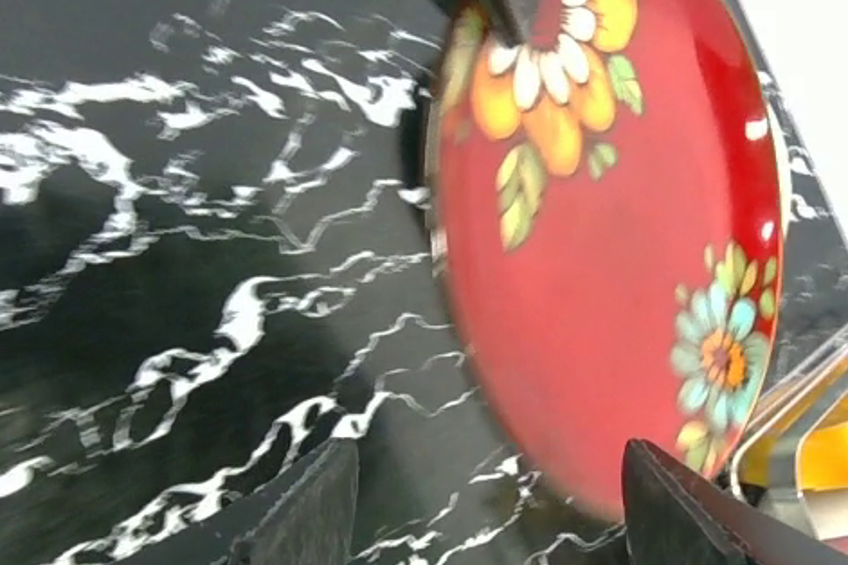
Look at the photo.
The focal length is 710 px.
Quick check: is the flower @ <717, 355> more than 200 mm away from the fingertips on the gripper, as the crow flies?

nope

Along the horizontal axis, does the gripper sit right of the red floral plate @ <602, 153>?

nope

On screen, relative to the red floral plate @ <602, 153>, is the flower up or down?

down

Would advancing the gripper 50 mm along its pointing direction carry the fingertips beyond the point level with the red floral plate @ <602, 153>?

nope

